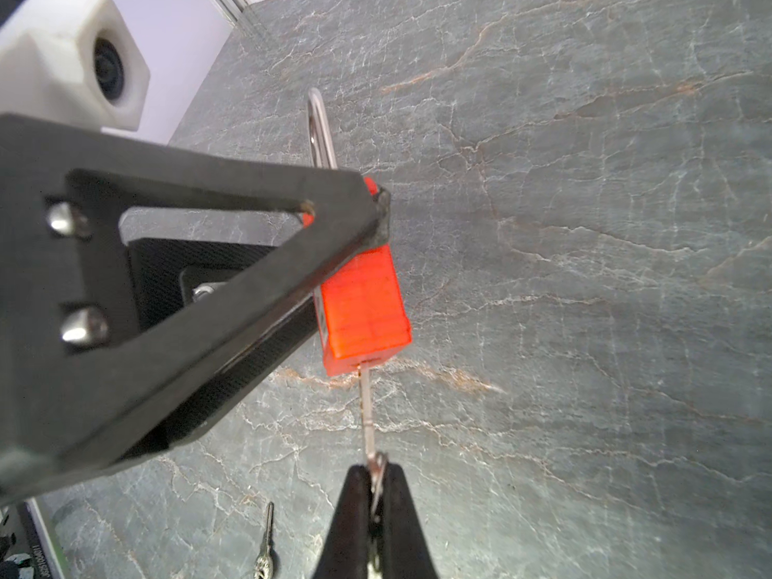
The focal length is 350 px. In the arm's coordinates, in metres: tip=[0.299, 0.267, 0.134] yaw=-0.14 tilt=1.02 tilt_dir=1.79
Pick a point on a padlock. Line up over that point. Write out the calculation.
Padlock: at (364, 309)
Going straight down, the gripper lands at: (480, 477)
Offset right in the image ≈ 0.013 m, after correcting for the viewing angle (in raw pixels, the point is left of the landing spot)
Offset up in the image ≈ 0.037 m
Image right, in the arm's axes = (cos(yaw), sin(yaw)) = (cos(-0.14), sin(-0.14)) = (0.990, -0.140)
Image up, in the arm's axes = (-sin(yaw), cos(yaw)) = (0.140, 0.990)
Move = offset right × image right + offset up × image up = 0.013 × (0.990, -0.140) + 0.037 × (0.140, 0.990) = (0.018, 0.035) m
Target = tip + move = (0.299, 0.267) + (0.018, 0.035) = (0.317, 0.302) m
Distance to move = √(0.018² + 0.035²) = 0.039 m
Already lined up (within 0.02 m)? 0.039 ≥ 0.02, so no
